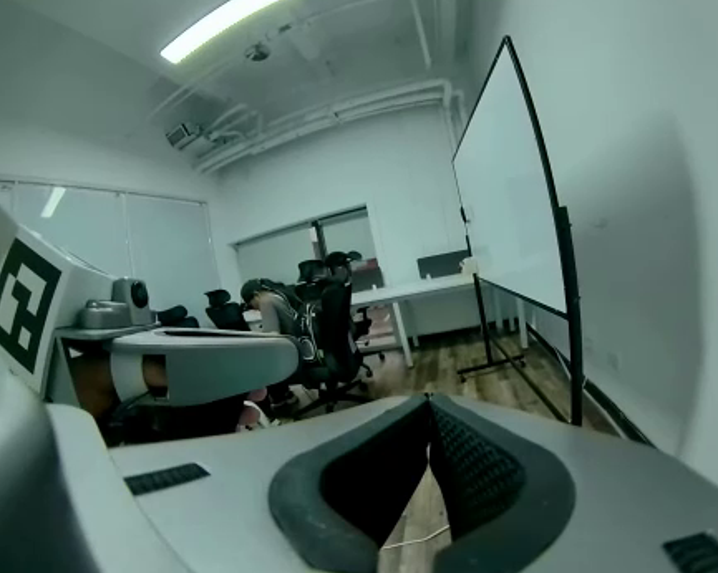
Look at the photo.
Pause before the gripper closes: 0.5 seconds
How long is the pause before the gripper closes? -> 0.5 seconds
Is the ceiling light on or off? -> On
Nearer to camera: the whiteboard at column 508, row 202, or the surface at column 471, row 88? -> the whiteboard at column 508, row 202
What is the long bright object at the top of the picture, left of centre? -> A ceiling light
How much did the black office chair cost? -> Can't tell from the photo
